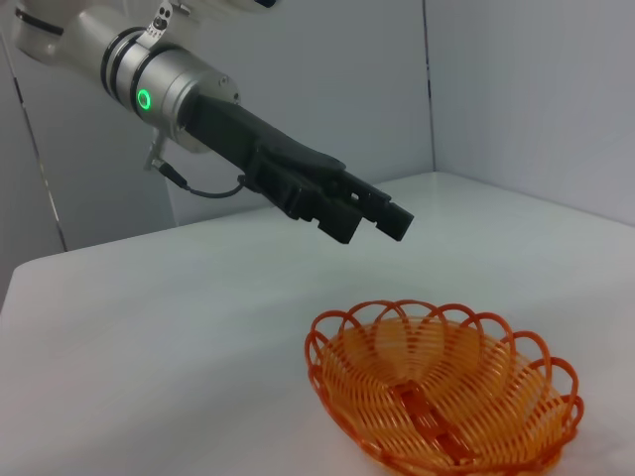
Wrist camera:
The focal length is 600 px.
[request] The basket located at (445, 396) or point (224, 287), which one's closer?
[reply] the basket located at (445, 396)
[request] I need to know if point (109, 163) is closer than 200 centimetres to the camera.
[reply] yes
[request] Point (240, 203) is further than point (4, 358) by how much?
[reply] roughly 35.4 centimetres
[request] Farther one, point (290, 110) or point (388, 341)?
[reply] point (290, 110)
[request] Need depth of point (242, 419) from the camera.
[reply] roughly 36.6 centimetres
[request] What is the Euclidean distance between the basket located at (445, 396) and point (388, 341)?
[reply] roughly 5.8 centimetres
